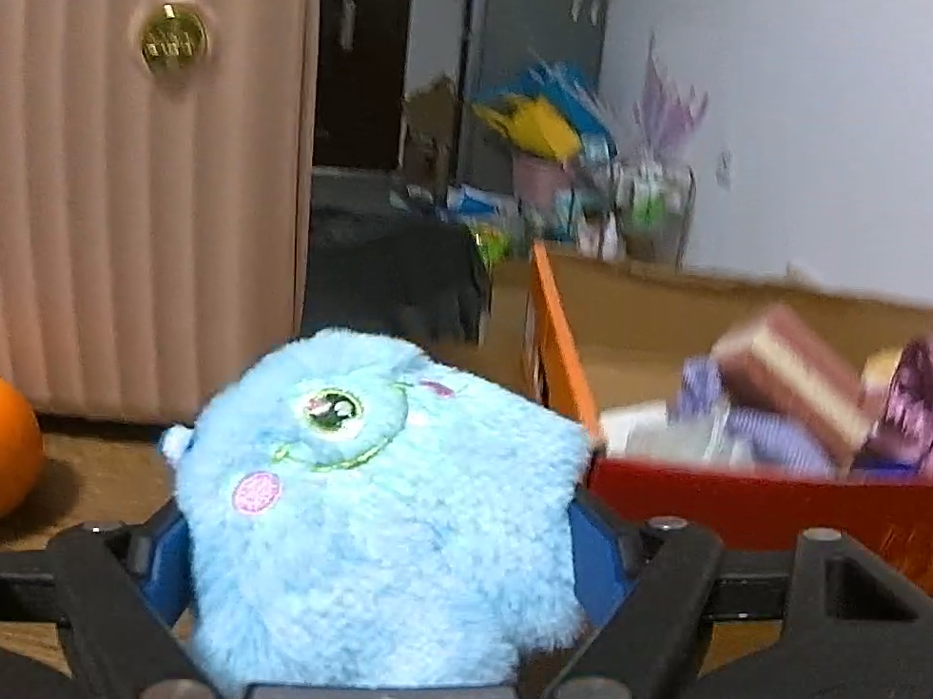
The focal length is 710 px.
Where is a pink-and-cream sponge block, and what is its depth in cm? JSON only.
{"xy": [786, 381], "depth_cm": 26.1}
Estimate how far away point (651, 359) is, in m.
0.425
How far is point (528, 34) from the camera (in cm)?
264.9
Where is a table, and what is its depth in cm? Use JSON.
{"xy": [87, 472], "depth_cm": 28.4}
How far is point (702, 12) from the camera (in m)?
1.741
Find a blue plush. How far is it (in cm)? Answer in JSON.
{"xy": [379, 499], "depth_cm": 11.7}
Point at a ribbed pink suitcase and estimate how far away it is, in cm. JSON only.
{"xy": [30, 149], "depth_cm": 25.2}
